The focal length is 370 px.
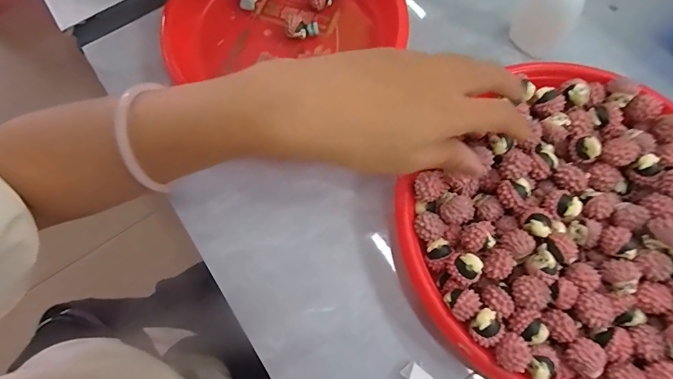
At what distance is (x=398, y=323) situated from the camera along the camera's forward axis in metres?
0.254

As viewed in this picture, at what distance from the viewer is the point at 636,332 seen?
21.9 cm

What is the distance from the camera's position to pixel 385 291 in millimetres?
260

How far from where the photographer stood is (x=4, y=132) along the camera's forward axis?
223mm

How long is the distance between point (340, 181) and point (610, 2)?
0.301 meters

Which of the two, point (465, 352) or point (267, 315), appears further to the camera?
point (267, 315)

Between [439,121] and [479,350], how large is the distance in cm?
13.8

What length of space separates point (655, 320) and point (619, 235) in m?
0.056

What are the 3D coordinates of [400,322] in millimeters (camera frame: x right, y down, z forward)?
(44, 91, 254)

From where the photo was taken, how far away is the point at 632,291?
0.228 metres

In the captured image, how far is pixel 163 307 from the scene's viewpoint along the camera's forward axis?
1.411 feet

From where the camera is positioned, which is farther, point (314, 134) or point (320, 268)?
point (320, 268)

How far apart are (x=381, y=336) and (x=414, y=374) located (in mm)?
31

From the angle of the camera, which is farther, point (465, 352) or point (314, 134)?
point (465, 352)

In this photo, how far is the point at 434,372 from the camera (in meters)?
0.242

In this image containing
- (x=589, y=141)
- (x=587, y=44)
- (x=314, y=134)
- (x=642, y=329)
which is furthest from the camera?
(x=587, y=44)

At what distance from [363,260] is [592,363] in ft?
0.480

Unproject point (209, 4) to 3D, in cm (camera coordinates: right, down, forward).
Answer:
(-11.6, -16.9, 33.9)

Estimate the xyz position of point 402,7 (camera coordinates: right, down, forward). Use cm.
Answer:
(5.3, -14.8, 29.9)

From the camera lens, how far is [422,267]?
23.9 cm

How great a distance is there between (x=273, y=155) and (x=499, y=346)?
0.556ft

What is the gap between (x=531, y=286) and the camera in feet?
0.716

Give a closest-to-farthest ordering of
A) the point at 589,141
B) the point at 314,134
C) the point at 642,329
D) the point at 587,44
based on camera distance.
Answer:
the point at 314,134 < the point at 642,329 < the point at 589,141 < the point at 587,44
